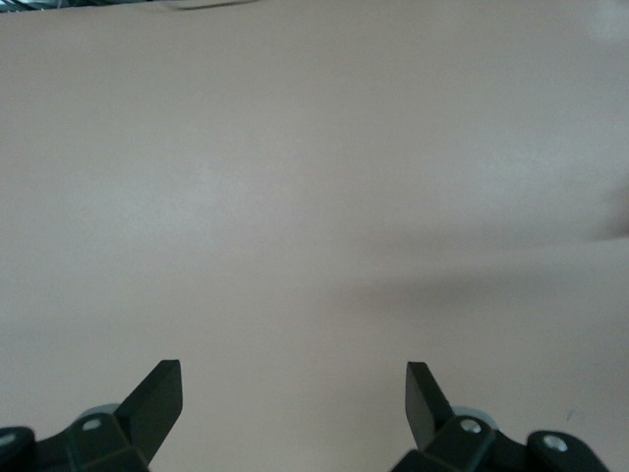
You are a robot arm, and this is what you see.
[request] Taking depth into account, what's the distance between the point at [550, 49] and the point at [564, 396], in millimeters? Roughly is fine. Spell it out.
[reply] Five hundred thirty-four millimetres
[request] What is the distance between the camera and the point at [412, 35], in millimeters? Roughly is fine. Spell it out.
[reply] Five hundred sixty-three millimetres
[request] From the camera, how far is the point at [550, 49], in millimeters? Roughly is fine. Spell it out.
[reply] Five hundred sixty-five millimetres
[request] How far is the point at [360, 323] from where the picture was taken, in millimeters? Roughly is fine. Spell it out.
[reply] Five hundred eighty-eight millimetres
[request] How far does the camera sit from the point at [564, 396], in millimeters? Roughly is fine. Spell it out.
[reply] Five hundred ninety-four millimetres
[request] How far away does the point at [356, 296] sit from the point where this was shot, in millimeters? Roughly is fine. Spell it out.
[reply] Five hundred eighty-six millimetres
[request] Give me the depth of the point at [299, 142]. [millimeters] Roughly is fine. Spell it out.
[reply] Five hundred seventy-two millimetres
